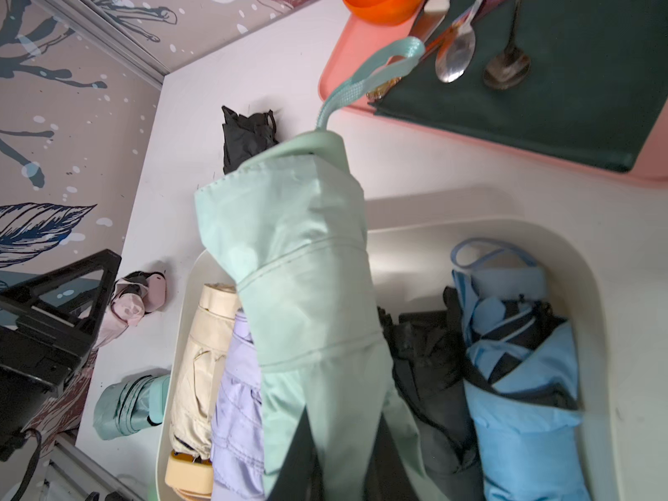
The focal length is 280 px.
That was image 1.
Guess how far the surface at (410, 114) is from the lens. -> 12.1 in
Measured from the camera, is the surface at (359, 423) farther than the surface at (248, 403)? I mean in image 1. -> No
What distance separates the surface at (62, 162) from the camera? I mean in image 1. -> 21.4 in
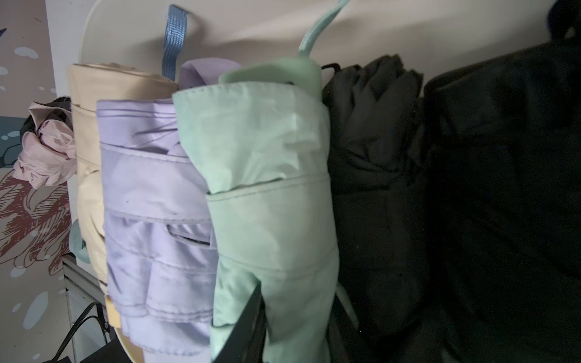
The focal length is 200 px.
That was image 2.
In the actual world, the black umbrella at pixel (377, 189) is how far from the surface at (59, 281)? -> 27.2 in
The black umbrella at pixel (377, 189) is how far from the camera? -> 3.2 in
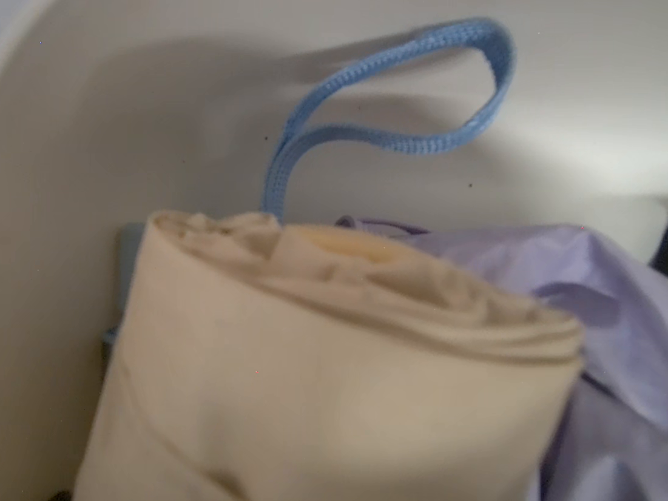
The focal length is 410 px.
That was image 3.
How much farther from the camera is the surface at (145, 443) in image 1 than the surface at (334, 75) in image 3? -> 11.3 in
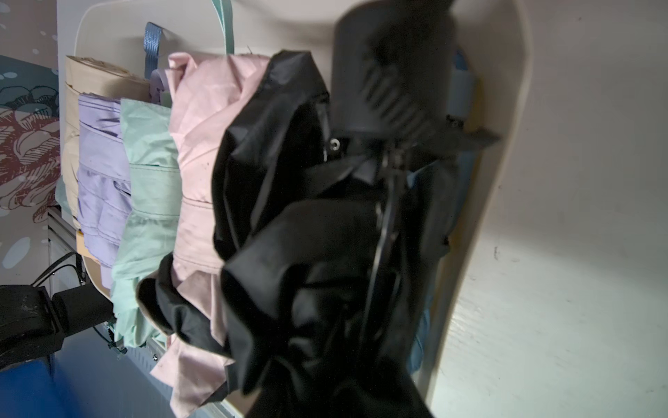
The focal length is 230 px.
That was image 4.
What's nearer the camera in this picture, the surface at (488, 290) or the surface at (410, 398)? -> The surface at (410, 398)
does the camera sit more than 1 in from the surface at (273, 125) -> Yes
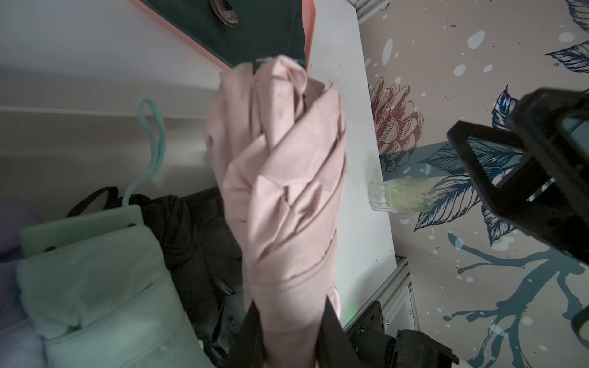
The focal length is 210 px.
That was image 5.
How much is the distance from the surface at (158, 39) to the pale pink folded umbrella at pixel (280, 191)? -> 10.4 in
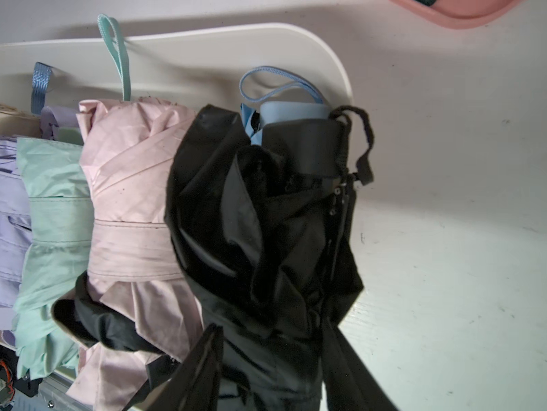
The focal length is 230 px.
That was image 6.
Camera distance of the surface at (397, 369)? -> 7.7 in
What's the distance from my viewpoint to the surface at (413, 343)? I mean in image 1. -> 8.2 in
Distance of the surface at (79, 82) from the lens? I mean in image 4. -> 7.3 in
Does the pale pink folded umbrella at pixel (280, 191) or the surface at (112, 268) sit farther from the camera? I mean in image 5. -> The surface at (112, 268)
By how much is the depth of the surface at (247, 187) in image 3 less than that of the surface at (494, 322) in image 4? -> 1.0 in
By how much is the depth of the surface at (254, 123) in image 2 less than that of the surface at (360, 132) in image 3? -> 2.8 in
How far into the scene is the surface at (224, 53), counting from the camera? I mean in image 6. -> 6.0 in
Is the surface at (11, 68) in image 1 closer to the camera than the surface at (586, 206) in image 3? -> No
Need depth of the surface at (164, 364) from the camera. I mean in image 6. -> 5.6 in
